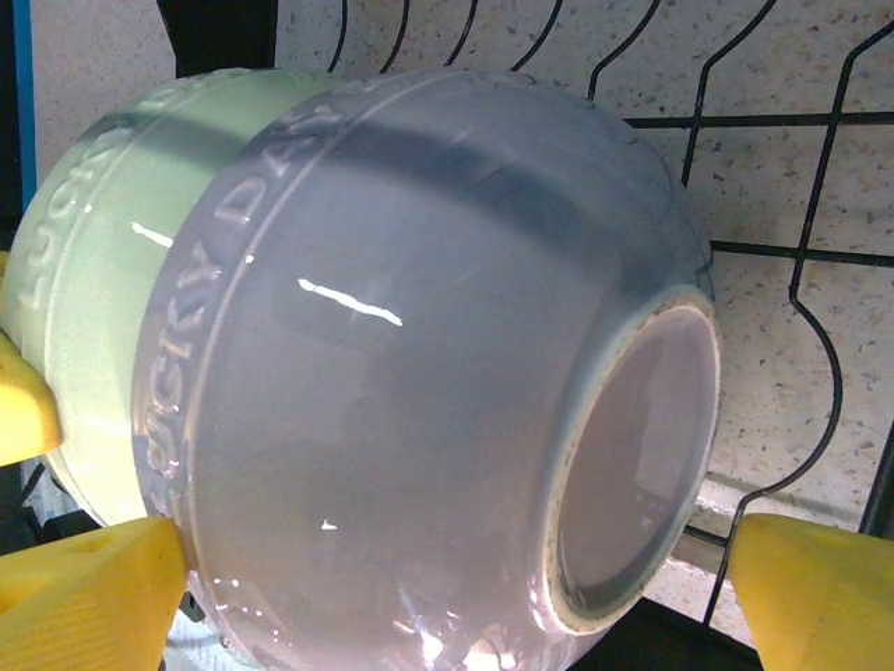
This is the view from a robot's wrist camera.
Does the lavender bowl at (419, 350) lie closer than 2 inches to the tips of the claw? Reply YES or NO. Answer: YES
